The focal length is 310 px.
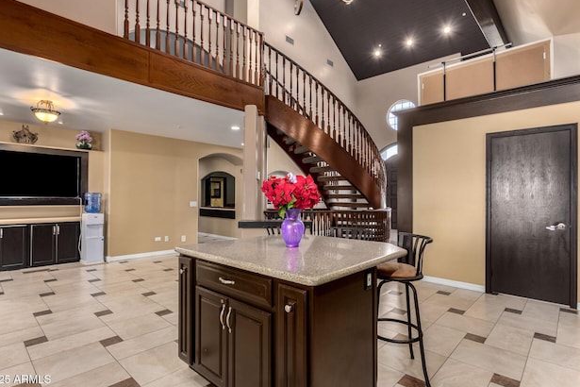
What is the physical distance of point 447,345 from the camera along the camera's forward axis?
8.58ft

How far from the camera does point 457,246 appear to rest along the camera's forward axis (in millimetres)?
4318

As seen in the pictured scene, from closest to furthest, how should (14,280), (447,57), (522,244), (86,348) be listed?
(86,348) < (522,244) < (14,280) < (447,57)

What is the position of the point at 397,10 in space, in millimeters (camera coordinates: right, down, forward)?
(2878, -4893, 8308)

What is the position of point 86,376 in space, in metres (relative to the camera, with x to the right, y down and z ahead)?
(-1.46, 1.31, 2.17)

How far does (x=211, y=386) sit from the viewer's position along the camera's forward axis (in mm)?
2074

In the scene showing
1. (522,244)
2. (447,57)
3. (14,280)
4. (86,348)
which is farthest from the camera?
(447,57)

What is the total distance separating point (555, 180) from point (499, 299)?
1.55m

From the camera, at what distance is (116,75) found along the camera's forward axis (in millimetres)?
3410

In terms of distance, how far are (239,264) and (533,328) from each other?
303 centimetres

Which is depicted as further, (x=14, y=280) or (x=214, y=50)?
(x=214, y=50)

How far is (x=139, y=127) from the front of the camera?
5.93 metres

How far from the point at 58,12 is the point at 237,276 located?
3.62 metres

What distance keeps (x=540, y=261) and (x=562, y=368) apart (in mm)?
1825

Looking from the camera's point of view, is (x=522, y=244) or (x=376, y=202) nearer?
(x=522, y=244)

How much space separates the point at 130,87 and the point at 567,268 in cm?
557

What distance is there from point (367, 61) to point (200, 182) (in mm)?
6748

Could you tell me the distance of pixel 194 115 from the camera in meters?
4.98

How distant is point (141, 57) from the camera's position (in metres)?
3.61

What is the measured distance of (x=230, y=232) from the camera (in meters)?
9.05

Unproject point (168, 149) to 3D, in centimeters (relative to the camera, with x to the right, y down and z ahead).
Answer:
(-273, -98, 684)

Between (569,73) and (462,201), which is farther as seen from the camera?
(569,73)

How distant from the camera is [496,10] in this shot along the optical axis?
15.8 feet
